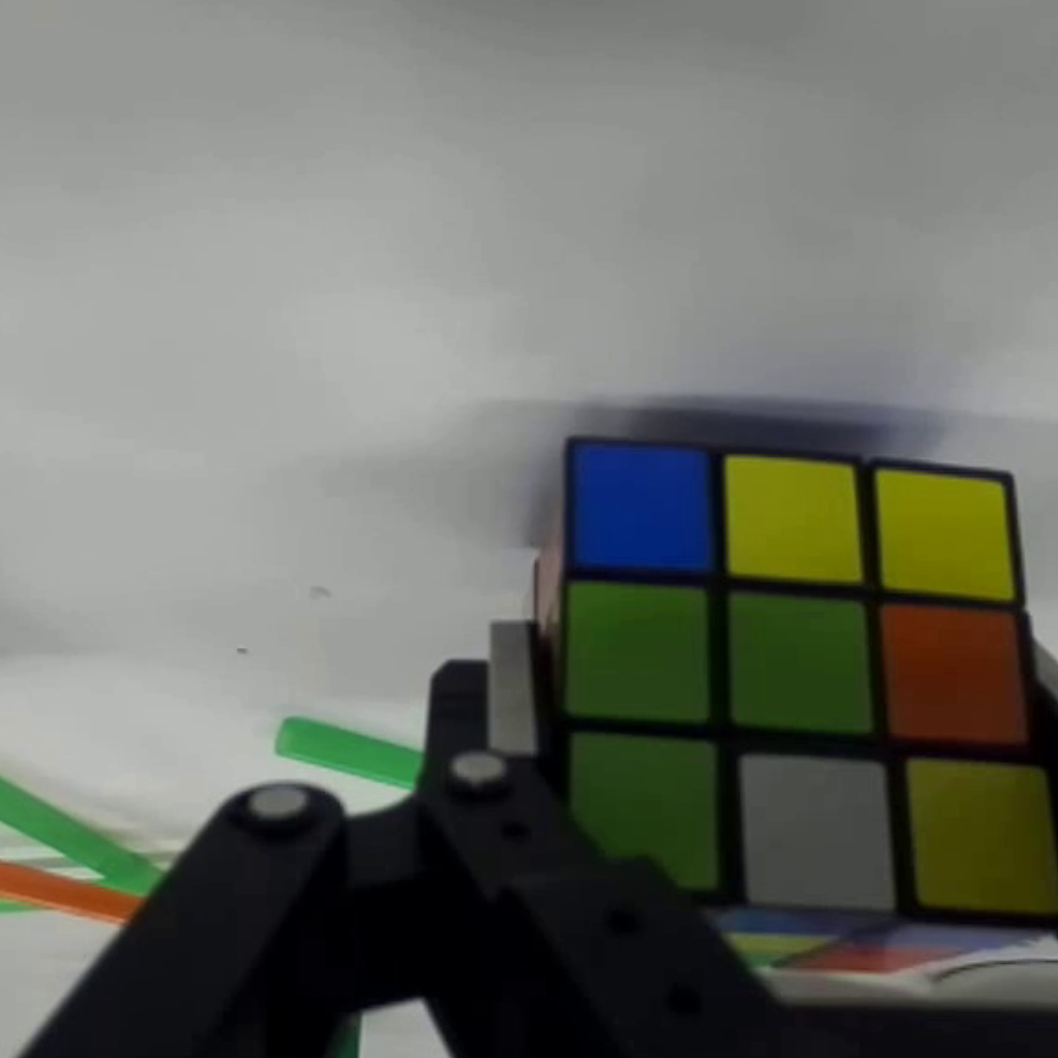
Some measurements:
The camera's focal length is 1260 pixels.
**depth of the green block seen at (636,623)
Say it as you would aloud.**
Fifteen centimetres

